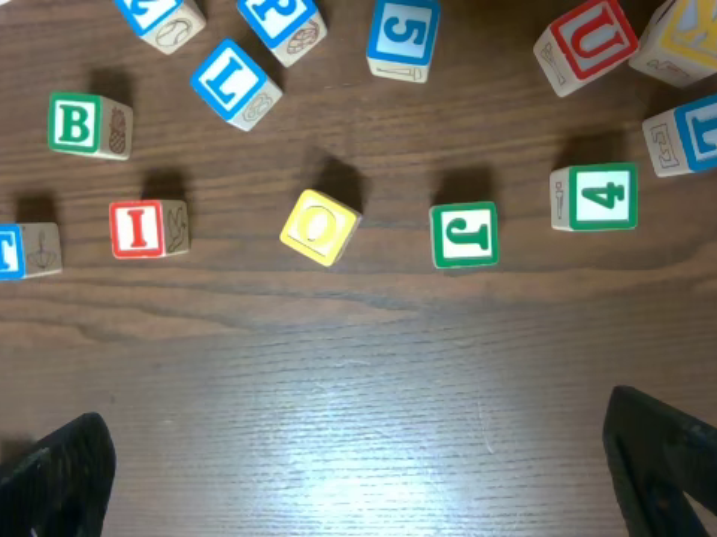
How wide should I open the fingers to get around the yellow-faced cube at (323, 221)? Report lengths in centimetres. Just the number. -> 3.1
